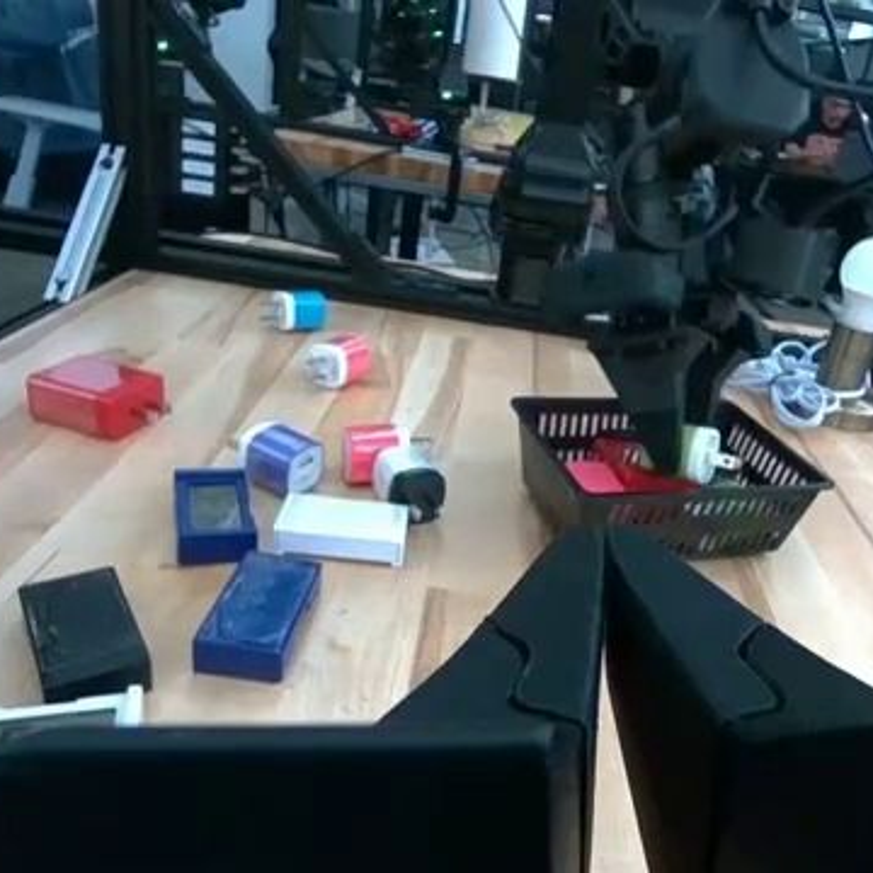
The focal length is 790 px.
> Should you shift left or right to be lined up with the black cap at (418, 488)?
left
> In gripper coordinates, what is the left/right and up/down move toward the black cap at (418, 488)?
left by 77 millimetres, then down by 114 millimetres
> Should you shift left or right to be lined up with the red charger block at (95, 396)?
left
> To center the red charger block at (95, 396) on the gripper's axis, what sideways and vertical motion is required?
left by 261 millimetres, then down by 76 millimetres
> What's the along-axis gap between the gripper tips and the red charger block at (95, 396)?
322 millimetres
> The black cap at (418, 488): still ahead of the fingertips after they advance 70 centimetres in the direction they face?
no
